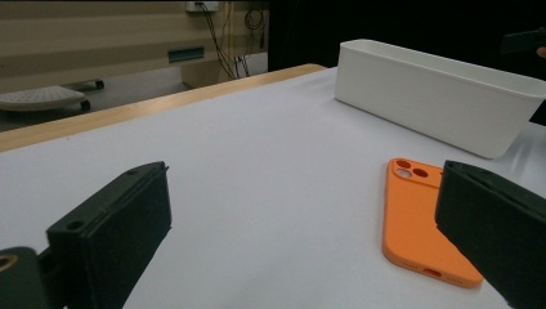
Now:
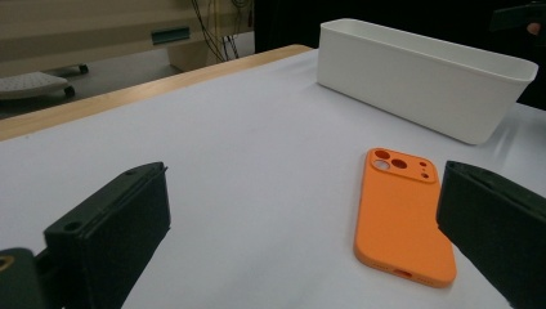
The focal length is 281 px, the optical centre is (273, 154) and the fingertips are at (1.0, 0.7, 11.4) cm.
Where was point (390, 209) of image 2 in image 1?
[415, 213]
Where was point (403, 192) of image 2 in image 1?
[426, 198]
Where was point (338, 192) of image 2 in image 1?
[362, 198]
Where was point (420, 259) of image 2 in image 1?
[448, 259]
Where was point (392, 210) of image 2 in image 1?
[417, 214]
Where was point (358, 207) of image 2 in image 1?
[384, 211]
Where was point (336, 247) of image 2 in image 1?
[364, 247]
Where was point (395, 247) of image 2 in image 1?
[424, 248]
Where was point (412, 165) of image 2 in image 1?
[433, 174]
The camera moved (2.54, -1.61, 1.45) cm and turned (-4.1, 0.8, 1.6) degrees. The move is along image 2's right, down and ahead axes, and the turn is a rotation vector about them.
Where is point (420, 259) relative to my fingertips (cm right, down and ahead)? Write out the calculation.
In image 1: (448, 259)
Lens distortion: small
Without the rotation = (448, 259) rotated by (4.1, -0.8, -1.6) degrees = (441, 231)
Disparity in y = 231 - 259 = -28 px
Pixels from centre = 231 - 154 = 77 px
Depth = (focal length * move down - pixels from centre * move ahead) / disparity = (281 * (-1.61) - 77 * 1.45) / (-28) = (-452.41 - 111.65) / (-28) = -564.06 / (-28) = 20.1 cm
Right of the camera = (x - centre x) * depth / focal length = (420 - 273) * 20.1 / 281 = 10.5 cm
Down from the camera = (y - centre y) * depth / focal length = (259 - 154) * 20.1 / 281 = 7.5 cm
Offset = (right, down, depth) - fingertips = (10.5, 7.5, 20.1) - (1.0, 0.7, 11.4) = (9.5, 6.8, 8.7) cm
Is that point where the fingertips would close? no
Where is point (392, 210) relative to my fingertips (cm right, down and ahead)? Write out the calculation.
In image 1: (417, 214)
Lens distortion: small
Without the rotation = (417, 214) rotated by (4.1, -0.8, -1.6) degrees = (412, 189)
Disparity in y = 189 - 210 = -21 px
Pixels from centre = 189 - 154 = 35 px
Depth = (focal length * move down - pixels from centre * move ahead) / disparity = (281 * (-1.61) - 35 * 1.45) / (-21) = (-452.41 - 50.75) / (-21) = -503.16 / (-21) = 24.0 cm
Right of the camera = (x - centre x) * depth / focal length = (392 - 273) * 24.0 / 281 = 10.2 cm
Down from the camera = (y - centre y) * depth / focal length = (210 - 154) * 24.0 / 281 = 4.8 cm
Offset = (right, down, depth) - fingertips = (10.2, 4.8, 24.0) - (1.0, 0.7, 11.4) = (9.2, 4.1, 12.6) cm
Is that point where the fingertips would close? no
